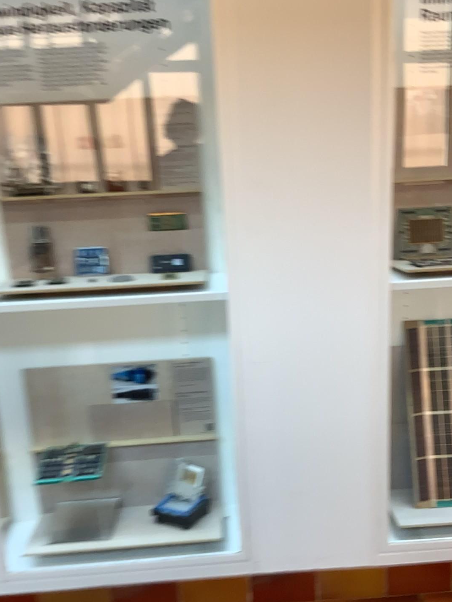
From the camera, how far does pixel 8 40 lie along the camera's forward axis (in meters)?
2.35

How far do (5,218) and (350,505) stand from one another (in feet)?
5.18

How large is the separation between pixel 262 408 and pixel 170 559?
2.13 feet

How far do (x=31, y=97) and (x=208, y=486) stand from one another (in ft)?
5.21

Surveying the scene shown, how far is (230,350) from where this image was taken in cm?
223

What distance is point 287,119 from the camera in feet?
6.75

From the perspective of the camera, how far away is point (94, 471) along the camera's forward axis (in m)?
2.64

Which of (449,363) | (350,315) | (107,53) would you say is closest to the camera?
(350,315)

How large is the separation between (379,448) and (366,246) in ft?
2.53

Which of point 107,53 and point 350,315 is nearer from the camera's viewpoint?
point 350,315

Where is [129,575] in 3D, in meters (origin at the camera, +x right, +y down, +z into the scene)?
(-0.34, 0.97, 2.37)

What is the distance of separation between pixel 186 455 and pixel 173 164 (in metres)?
1.12

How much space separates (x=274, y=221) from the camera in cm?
212

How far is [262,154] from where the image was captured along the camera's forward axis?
2079 millimetres

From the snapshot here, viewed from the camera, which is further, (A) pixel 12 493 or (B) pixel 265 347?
(A) pixel 12 493

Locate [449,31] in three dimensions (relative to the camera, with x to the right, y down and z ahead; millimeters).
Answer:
(778, -939, 2388)

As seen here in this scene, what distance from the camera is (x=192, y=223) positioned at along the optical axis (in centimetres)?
244

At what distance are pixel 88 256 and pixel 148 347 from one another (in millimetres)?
410

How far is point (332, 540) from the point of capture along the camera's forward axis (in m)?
2.37

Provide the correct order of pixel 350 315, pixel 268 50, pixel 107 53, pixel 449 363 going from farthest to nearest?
pixel 449 363 → pixel 107 53 → pixel 350 315 → pixel 268 50

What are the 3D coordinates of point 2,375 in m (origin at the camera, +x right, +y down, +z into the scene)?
(-0.84, 0.29, 2.60)

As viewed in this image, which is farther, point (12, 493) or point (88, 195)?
point (12, 493)

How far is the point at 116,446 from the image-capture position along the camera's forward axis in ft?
8.64
